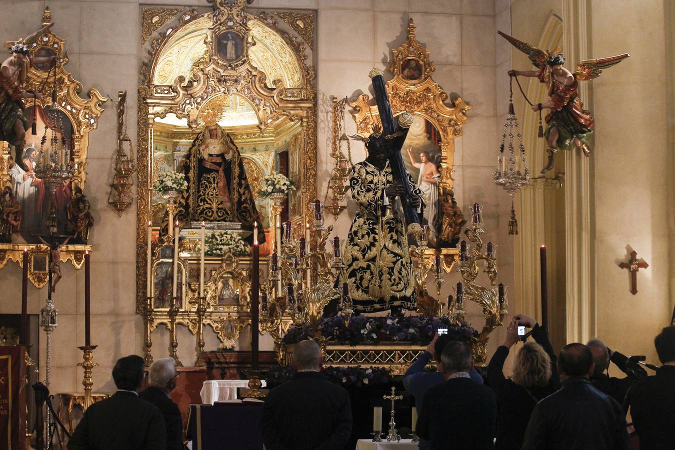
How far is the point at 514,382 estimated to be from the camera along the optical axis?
18.8 feet

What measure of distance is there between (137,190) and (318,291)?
20.7 ft

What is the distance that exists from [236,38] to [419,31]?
2.87 m

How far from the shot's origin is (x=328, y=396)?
591 centimetres

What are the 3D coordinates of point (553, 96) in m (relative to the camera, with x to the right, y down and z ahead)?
(2.50, -1.49, 11.31)

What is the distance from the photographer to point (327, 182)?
48.5ft

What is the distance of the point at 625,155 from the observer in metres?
11.2

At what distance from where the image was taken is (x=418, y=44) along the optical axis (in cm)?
1518

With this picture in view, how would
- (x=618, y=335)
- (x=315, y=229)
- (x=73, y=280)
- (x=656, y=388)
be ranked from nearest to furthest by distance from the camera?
(x=656, y=388), (x=315, y=229), (x=618, y=335), (x=73, y=280)

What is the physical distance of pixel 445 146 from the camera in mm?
15156

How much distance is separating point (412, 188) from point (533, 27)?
18.2 ft

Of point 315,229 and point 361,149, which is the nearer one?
point 315,229

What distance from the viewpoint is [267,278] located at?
14867mm

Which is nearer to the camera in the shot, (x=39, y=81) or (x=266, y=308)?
(x=266, y=308)

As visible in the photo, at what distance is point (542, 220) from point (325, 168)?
11.2ft

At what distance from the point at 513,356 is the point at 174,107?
632 cm

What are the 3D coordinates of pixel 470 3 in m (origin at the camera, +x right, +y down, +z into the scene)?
(2.12, -3.54, 15.62)

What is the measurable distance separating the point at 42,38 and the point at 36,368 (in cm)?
478

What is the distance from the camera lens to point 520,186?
13180 millimetres

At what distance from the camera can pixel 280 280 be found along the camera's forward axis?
47.4 feet

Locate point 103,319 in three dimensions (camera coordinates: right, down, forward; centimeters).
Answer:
(-340, 138, 1420)

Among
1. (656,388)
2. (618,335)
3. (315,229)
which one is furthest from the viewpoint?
(618,335)

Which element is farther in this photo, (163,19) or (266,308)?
(163,19)
